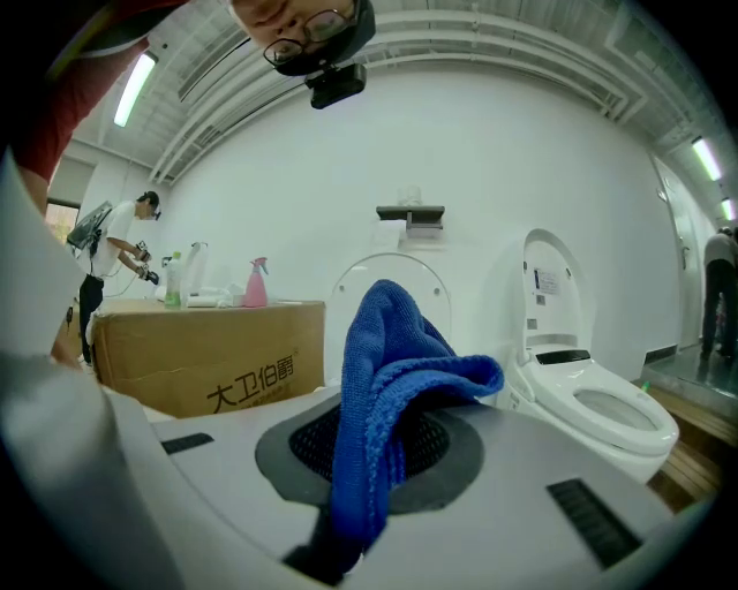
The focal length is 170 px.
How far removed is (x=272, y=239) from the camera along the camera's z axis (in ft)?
3.15

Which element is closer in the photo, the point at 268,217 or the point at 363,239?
the point at 363,239

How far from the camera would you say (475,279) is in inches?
28.03

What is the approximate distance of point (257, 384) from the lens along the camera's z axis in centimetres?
45.1

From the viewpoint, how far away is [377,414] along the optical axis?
0.07 m

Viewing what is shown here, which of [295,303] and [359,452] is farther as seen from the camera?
[295,303]

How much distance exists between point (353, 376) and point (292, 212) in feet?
3.71

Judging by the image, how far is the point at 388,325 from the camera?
0.10 meters

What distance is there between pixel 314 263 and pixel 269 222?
47.7cm

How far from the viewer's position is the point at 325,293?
0.87 metres

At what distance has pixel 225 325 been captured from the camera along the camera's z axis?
14.28 inches

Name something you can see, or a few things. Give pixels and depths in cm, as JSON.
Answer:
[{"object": "cloth", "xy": [386, 392], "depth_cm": 7.6}]

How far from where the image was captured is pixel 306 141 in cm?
95.3

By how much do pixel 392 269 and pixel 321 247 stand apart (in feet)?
1.79

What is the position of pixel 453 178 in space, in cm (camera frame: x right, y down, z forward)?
(40.6, -61.4, 74.2)

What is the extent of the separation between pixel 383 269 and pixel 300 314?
0.41m

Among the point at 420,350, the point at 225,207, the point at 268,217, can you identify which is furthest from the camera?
the point at 225,207

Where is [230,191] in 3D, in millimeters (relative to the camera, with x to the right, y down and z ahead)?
(-1257, -923, 1116)
